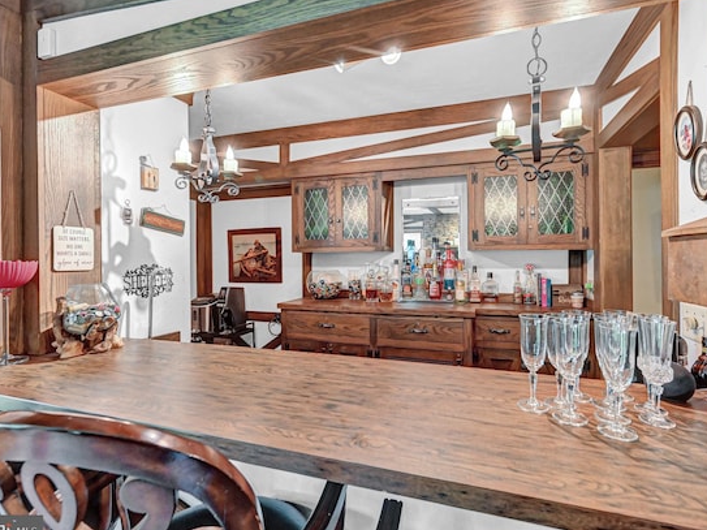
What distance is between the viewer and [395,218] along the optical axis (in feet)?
12.1

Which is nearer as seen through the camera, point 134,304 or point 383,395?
point 383,395

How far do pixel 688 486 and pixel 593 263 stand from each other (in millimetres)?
2654

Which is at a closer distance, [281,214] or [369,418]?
[369,418]

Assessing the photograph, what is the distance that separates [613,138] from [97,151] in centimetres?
302

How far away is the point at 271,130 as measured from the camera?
154 inches

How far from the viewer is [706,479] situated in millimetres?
632

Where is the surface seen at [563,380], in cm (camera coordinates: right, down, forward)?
(55, 30, 100)

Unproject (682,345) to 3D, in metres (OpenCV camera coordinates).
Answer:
(1.26, 0.31, 1.43)

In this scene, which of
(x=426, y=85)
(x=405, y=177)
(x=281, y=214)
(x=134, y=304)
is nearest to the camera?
(x=134, y=304)

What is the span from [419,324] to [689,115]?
198 centimetres

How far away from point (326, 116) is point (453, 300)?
2015 millimetres

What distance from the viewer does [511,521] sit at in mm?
1060

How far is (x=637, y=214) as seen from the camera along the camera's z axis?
3157 mm

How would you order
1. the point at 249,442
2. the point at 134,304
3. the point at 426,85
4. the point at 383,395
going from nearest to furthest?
the point at 249,442 → the point at 383,395 → the point at 134,304 → the point at 426,85

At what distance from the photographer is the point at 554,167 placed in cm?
292

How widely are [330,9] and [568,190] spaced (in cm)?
242

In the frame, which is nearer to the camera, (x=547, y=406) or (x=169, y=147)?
(x=547, y=406)

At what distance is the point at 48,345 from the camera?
170cm

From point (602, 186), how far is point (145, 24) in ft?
9.48

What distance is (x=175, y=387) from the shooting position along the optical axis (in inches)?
46.5

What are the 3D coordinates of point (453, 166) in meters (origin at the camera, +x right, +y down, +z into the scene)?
(0.86, -0.84, 3.28)

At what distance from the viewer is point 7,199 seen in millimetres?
1669
